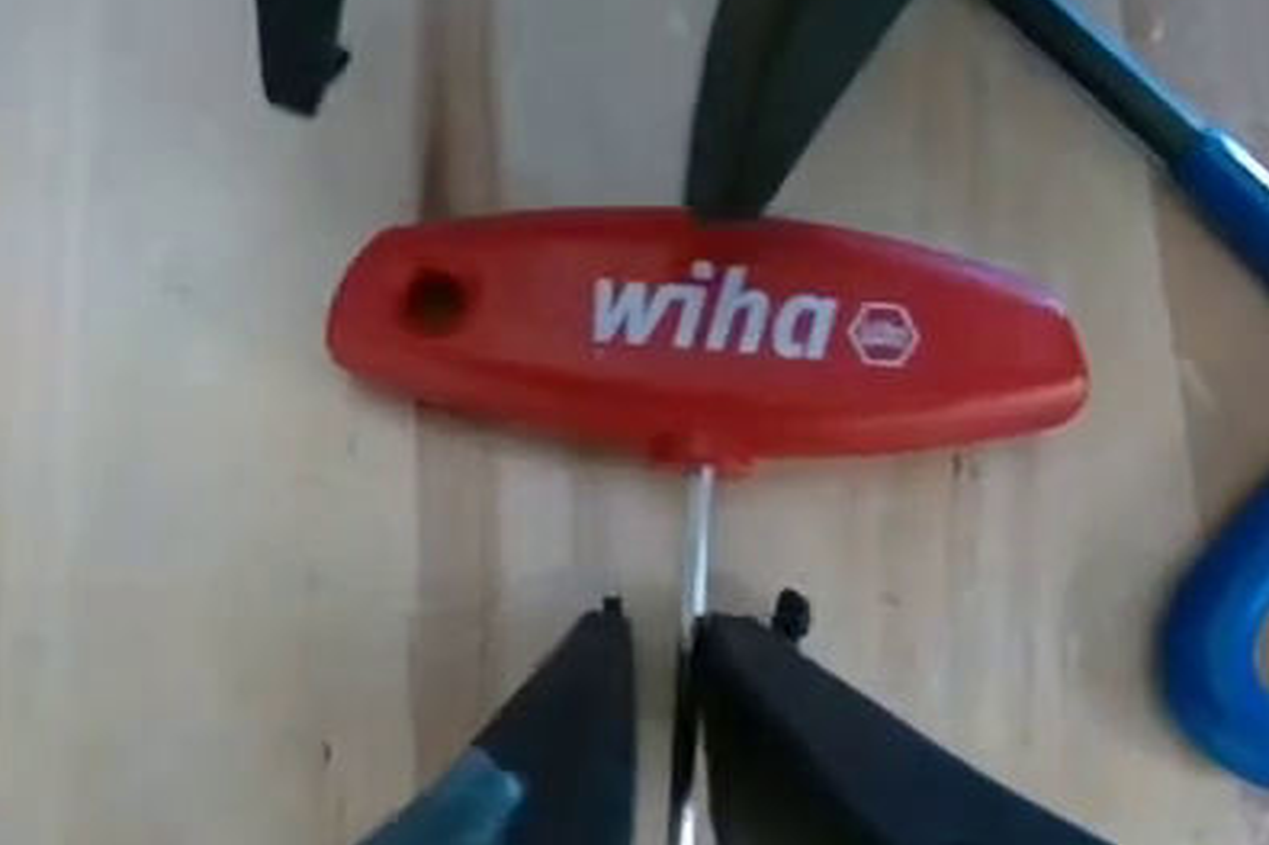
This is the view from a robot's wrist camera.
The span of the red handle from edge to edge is 21 millimeters.
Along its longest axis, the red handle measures 68 millimeters.
